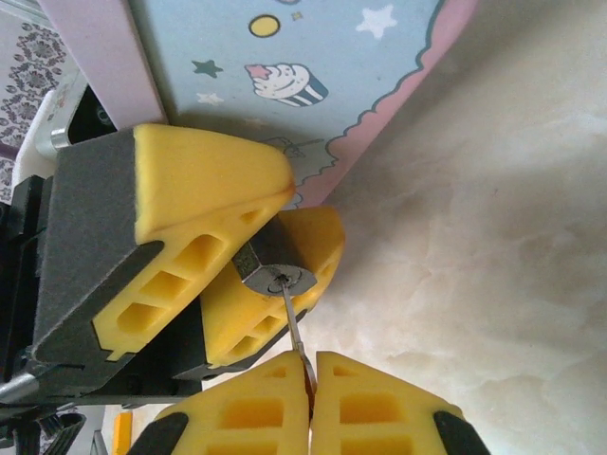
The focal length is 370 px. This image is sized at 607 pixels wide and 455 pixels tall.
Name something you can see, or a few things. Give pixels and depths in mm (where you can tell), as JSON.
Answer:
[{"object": "key", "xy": [294, 327]}, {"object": "padlock", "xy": [272, 276], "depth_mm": 106}]

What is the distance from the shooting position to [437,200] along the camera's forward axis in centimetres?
14.3

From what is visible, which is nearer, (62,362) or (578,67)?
(62,362)

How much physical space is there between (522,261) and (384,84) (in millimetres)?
71

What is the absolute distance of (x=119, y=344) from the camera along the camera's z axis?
9.4 cm

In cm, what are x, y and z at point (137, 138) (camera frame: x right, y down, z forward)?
(-3.8, -2.1, 8.5)

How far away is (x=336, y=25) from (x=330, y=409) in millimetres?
70

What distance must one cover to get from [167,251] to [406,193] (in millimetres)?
108

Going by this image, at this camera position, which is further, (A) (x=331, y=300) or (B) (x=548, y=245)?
(A) (x=331, y=300)

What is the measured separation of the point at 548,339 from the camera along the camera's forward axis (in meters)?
0.104

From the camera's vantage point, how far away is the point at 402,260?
0.152 meters

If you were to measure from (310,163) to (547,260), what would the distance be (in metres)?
0.076

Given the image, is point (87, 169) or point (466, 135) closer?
point (87, 169)

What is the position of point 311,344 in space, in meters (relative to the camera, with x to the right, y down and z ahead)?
(0.004, 0.058, 0.192)

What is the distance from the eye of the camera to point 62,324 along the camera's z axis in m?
0.078

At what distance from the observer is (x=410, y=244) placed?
0.151m

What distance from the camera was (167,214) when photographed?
0.077 meters

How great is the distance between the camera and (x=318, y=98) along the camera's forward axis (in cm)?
8.8
